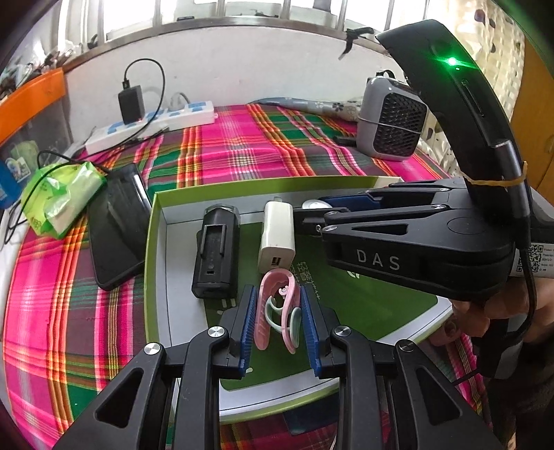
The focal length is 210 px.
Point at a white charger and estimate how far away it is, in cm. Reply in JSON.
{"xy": [277, 235], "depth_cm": 12.7}
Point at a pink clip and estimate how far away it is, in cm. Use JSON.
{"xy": [277, 308], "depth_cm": 11.4}
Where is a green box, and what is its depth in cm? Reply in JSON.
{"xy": [157, 222], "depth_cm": 13.2}
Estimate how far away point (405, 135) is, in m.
0.258
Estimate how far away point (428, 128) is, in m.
0.460
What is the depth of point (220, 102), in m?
0.404
